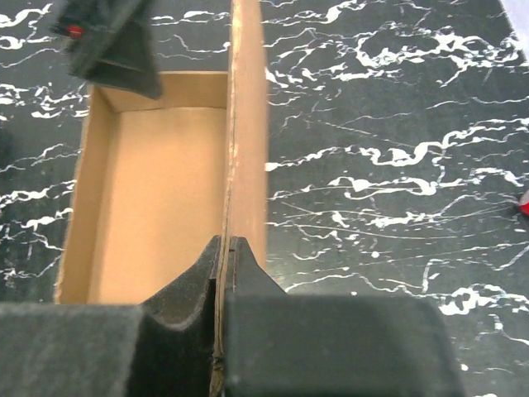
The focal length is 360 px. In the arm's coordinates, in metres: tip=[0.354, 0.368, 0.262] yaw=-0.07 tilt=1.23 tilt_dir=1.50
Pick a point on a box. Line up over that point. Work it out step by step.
Box: at (172, 169)
Spot straight below the gripper: (237, 299)
Gap right in the picture: about -0.072 m
Gap up in the picture: about 0.143 m
Picture right, in the arm's axes = (cos(yaw), sin(yaw)) = (cos(-0.07), sin(-0.07)) = (0.998, -0.070)
Picture up, in the arm's axes = (-sin(yaw), cos(yaw)) = (0.070, 0.998)
Move = gap right * picture right + gap up * picture up = -0.072 * (0.998, -0.070) + 0.143 * (0.070, 0.998) = (-0.062, 0.148) m
New position = tip + move = (0.354, 0.368) + (-0.062, 0.148) = (0.292, 0.516) m
Length of the move = sqrt((-0.062)^2 + 0.148^2) = 0.160 m
Lined up already (within 0.02 m)? 0.160 >= 0.02, so no
